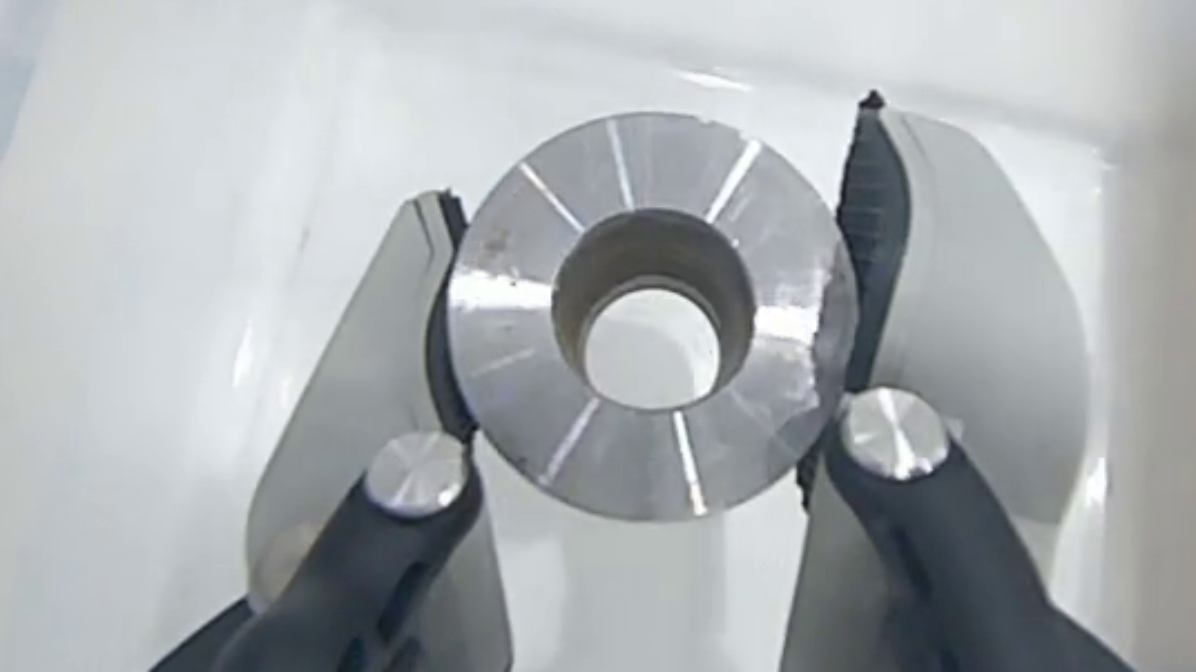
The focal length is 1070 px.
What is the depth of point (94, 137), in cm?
19.6
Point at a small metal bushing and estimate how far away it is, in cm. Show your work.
Pixel: (625, 206)
Endpoints: (609, 514), (688, 118)
Span in the image = sqrt((688 - 609)^2 + (514 - 118)^2) = 404 px
Actual span ≈ 4.2 cm
Distance from the camera = focal length * actual span / span in the image = 1070 * 4.2 / 404 = 11.1 cm
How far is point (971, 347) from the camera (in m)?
0.099
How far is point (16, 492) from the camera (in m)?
0.180
